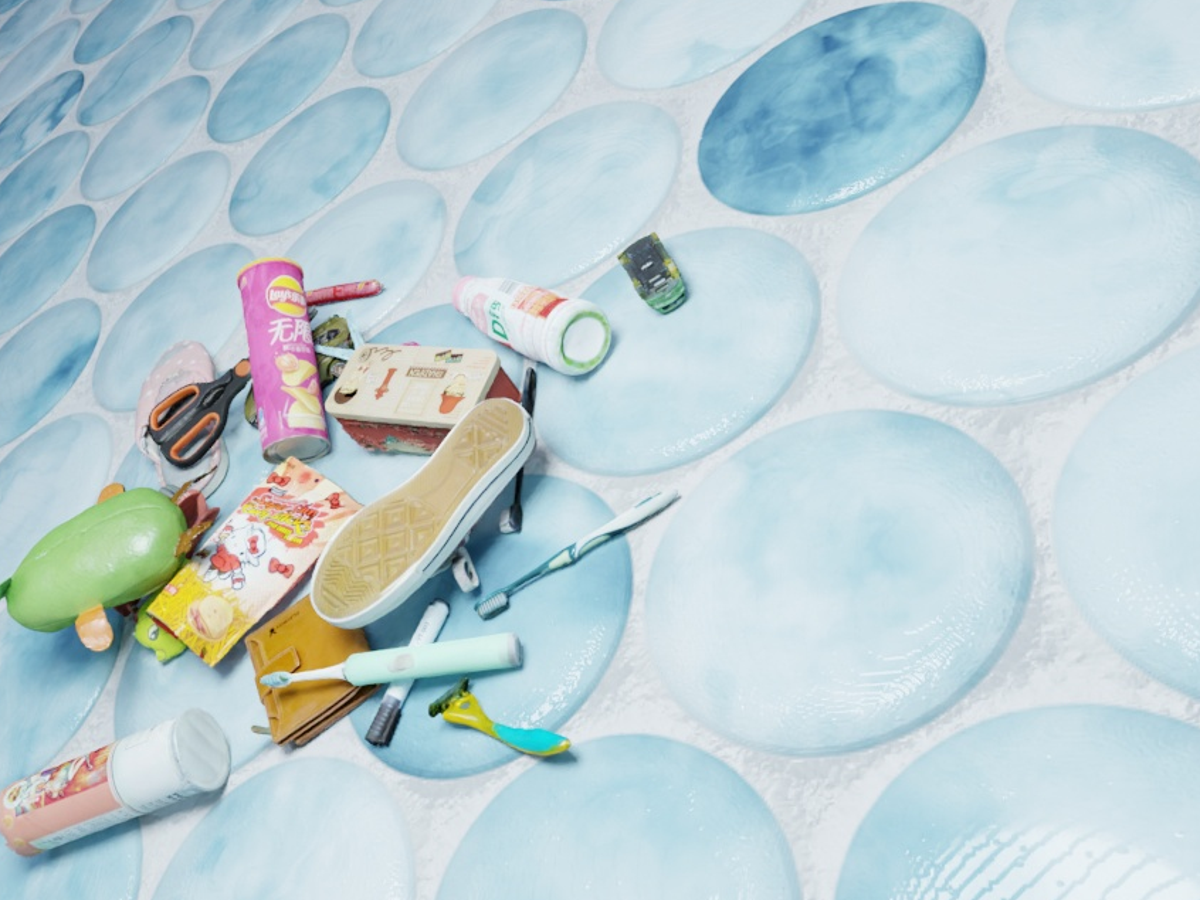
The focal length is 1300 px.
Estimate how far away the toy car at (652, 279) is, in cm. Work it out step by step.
Edge pixels: (634, 241), (676, 309)
True size across the line of sight ≈ 7.2 cm
Apparent size = √((676 − 634)² + (309 − 241)²) = 80 px
Distance from the camera = focal length × true size ÷ apparent size = 1300 × 7.2 ÷ 80 = 117.0 cm
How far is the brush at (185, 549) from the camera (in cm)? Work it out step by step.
Edge pixels: (120, 484), (120, 615)
True size across the line of sight ≈ 13.3 cm
Apparent size = 615 − 484 = 131 px
Distance from the camera = focal length × true size ÷ apparent size = 1300 × 13.3 ÷ 131 = 132.0 cm
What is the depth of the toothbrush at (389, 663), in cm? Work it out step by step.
Edge pixels: (260, 685), (521, 648)
True size across the line of sight ≈ 21.0 cm
Apparent size = √((521 − 260)² + (685 − 648)²) = 264 px
Distance from the camera = focal length × true size ÷ apparent size = 1300 × 21.0 ÷ 264 = 103.4 cm
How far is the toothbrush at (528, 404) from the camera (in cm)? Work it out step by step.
Edge pixels: (535, 361), (507, 533)
True size across the line of sight ≈ 15.4 cm
Apparent size = √((535 − 507)² + (533 − 361)²) = 174 px
Distance from the camera = focal length × true size ÷ apparent size = 1300 × 15.4 ÷ 174 = 115.1 cm
